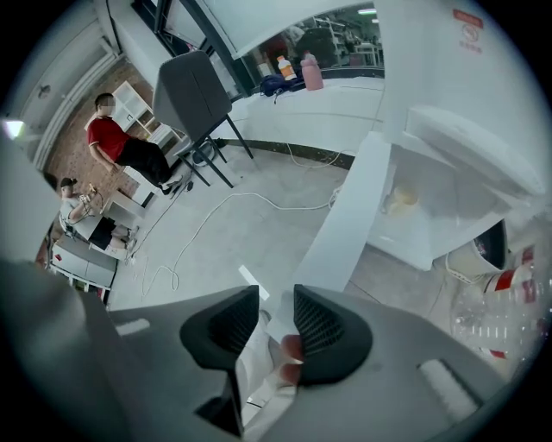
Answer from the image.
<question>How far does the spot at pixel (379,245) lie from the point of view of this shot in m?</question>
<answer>0.364 metres.</answer>
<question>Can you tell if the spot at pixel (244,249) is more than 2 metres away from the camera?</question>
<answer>No.</answer>
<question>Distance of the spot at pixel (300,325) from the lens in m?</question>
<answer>0.091 metres.</answer>
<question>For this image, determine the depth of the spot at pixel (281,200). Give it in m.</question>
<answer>0.684 metres.</answer>
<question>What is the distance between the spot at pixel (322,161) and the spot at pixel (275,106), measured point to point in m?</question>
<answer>0.401 metres.</answer>
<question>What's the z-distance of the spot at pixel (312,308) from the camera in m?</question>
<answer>0.078 metres.</answer>
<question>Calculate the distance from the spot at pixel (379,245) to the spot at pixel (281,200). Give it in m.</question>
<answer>0.490 metres.</answer>
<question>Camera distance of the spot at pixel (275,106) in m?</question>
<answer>0.560 metres.</answer>
